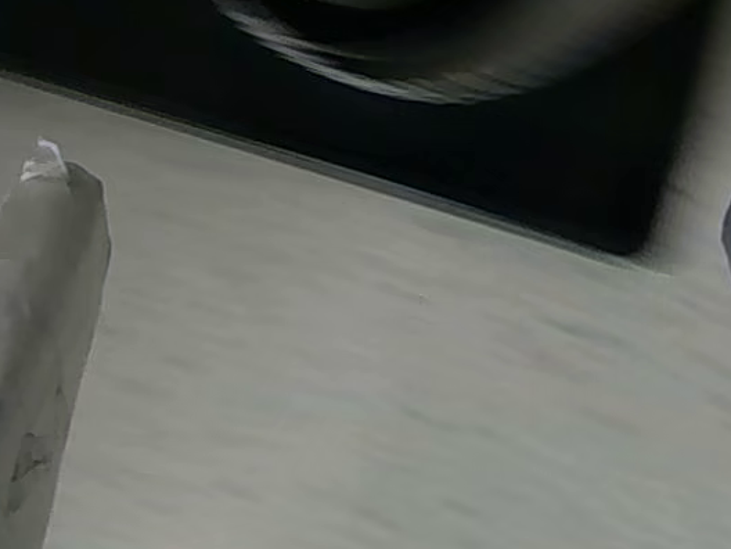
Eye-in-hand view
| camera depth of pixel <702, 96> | 7.1 inches |
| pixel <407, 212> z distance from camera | 7.2 inches |
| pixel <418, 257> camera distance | 7.1 inches |
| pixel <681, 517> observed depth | 6.7 inches |
